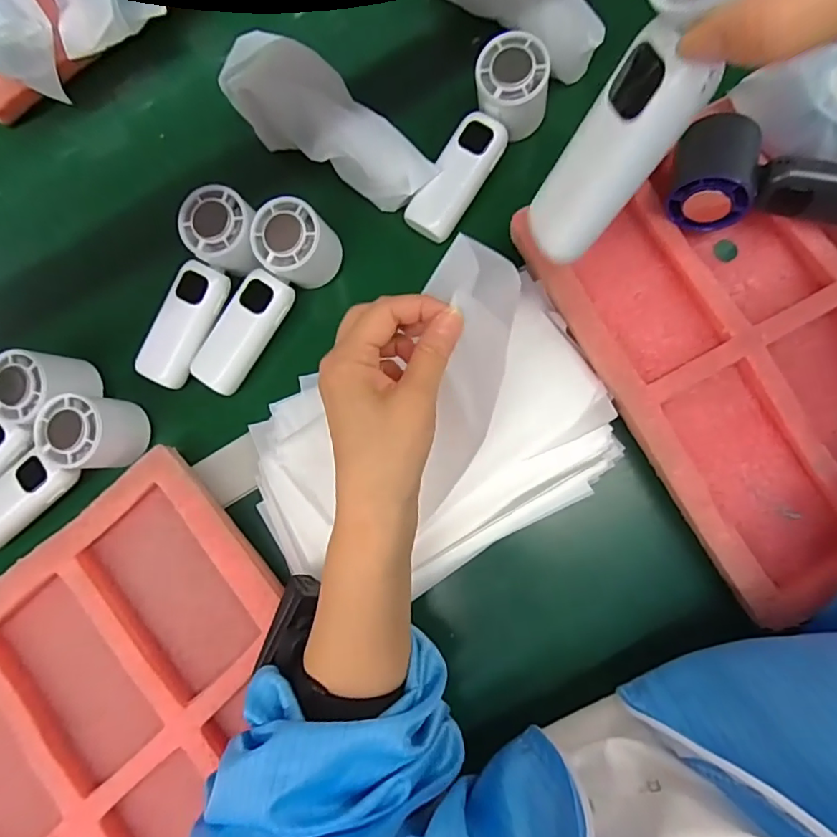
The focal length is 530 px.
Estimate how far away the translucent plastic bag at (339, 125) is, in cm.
42.0
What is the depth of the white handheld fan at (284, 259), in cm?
40.9
